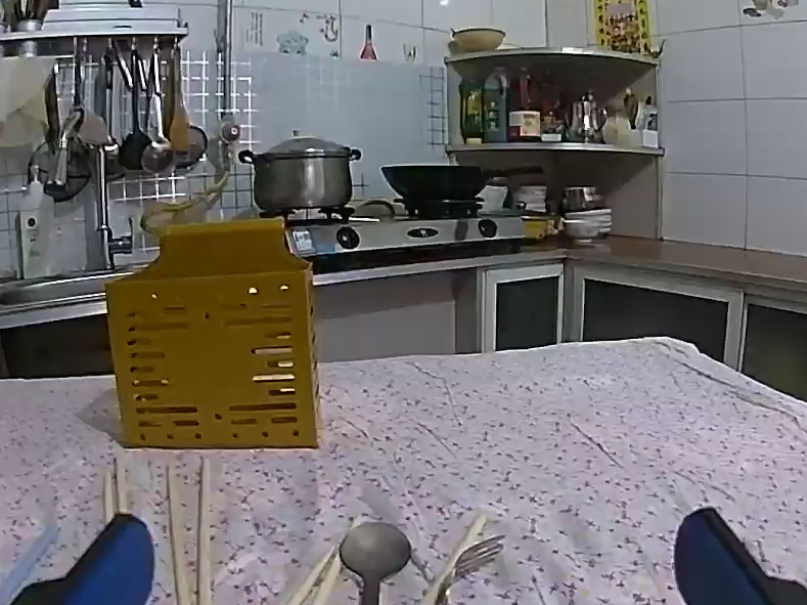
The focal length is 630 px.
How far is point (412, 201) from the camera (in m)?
1.72
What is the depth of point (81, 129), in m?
1.23
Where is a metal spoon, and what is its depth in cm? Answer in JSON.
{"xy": [371, 595], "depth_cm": 27.3}
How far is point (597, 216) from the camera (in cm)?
208.4
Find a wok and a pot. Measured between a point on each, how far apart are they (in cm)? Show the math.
Wok: at (436, 182), depth ≈ 167.3 cm
Pot: at (303, 175), depth ≈ 142.6 cm
Difference in the image plane ≈ 32.1 cm
Depth difference = 167.3 - 142.6 = 24.7 cm
Distance = sqrt(difference in the image plane^2 + depth difference^2) = sqrt(32.1^2 + 24.7^2) = 40.5 cm
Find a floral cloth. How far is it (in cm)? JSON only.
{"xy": [666, 477], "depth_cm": 37.3}
